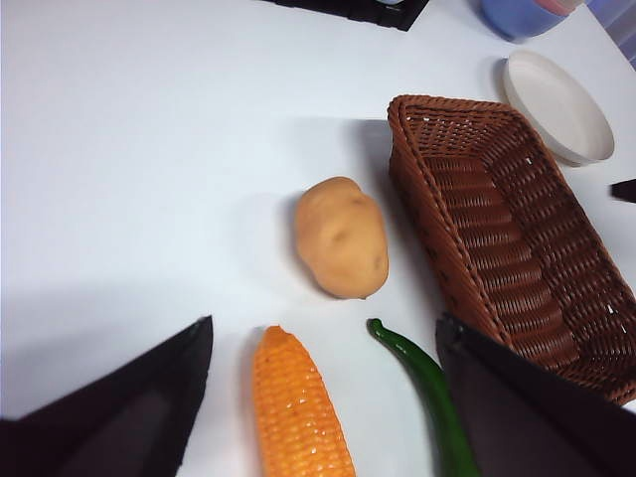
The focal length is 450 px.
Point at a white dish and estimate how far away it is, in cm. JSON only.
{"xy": [558, 104], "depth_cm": 69.1}
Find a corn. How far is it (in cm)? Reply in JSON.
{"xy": [298, 407], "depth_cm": 25.0}
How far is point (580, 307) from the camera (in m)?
0.41
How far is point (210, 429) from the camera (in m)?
0.27
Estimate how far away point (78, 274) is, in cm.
27.5
